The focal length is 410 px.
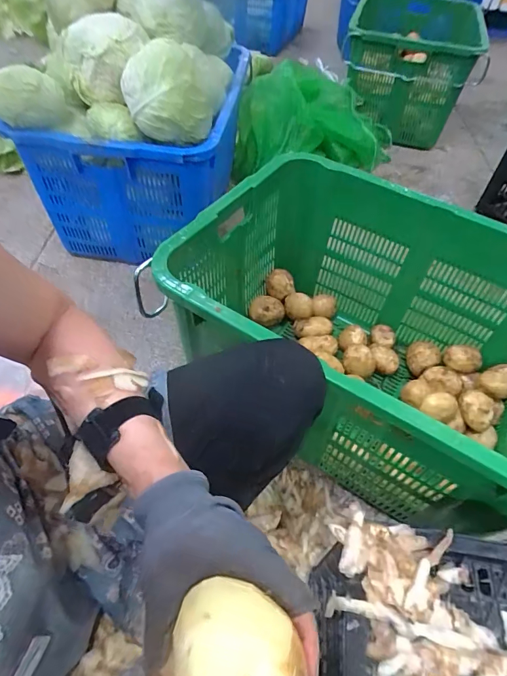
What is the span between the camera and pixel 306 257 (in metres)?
1.04

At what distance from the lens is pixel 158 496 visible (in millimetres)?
276

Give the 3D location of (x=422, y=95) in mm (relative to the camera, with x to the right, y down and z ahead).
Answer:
(807, -1154, 1958)

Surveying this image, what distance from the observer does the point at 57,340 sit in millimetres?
345

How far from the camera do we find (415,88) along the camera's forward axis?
1.90 m

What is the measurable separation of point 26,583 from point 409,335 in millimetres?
895

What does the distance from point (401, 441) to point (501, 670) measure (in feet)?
0.79

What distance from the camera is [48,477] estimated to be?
40.0cm

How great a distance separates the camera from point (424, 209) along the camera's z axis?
2.639 ft

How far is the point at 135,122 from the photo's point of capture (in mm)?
843

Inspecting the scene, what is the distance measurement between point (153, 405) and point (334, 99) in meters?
1.81

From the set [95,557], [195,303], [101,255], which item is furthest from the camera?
[101,255]

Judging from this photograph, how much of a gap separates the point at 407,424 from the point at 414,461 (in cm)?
11.0

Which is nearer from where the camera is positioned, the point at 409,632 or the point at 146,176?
the point at 409,632

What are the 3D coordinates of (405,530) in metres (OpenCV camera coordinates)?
(0.169, 0.215, 0.457)

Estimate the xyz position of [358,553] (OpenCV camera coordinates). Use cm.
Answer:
(11.2, 23.0, 43.8)

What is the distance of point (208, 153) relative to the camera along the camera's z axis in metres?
0.90

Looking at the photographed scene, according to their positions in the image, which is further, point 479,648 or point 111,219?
point 111,219

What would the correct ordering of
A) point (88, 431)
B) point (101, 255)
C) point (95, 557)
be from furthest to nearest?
1. point (101, 255)
2. point (95, 557)
3. point (88, 431)

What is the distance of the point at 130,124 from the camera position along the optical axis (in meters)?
0.85

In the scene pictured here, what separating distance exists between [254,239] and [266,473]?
60.7cm

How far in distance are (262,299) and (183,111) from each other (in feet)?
1.42
